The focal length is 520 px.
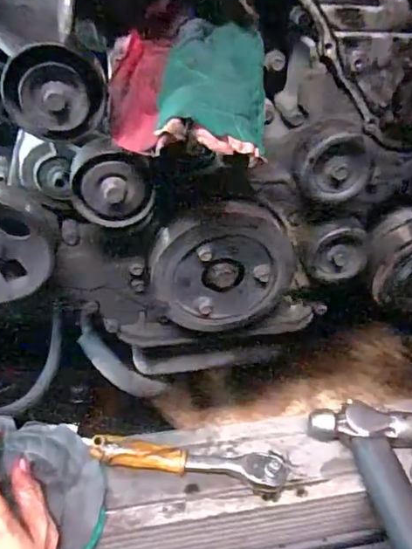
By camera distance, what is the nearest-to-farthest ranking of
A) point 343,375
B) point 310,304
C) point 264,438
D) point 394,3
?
point 394,3 → point 264,438 → point 310,304 → point 343,375

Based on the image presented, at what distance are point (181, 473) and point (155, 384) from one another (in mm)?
239

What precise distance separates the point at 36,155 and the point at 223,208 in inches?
7.22

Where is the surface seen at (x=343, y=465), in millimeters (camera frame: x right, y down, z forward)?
(133, 185, 492)

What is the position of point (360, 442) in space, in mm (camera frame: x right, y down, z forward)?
(145, 157, 476)

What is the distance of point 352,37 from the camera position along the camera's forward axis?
0.47 m

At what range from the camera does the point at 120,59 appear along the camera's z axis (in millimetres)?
464

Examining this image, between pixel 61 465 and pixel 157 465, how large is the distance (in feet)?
0.28

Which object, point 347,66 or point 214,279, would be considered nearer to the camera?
point 347,66

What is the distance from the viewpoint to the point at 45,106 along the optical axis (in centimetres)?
41.0

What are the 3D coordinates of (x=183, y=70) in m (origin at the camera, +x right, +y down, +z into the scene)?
(-0.017, -0.161, 0.418)

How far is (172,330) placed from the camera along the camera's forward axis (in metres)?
0.63

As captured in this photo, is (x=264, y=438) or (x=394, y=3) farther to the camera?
(x=264, y=438)

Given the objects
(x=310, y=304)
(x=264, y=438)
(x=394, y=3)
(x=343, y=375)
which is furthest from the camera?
(x=343, y=375)

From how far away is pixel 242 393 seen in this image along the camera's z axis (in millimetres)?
1011

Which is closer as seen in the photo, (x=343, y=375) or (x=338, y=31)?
(x=338, y=31)

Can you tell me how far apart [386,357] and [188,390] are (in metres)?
0.43

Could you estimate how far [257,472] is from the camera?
1.528 feet

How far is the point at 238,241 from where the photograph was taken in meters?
0.53

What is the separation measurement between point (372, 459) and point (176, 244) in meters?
0.27

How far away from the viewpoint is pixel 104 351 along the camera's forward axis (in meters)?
0.69

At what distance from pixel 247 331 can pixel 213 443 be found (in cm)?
16.9

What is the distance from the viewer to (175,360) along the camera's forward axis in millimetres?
672
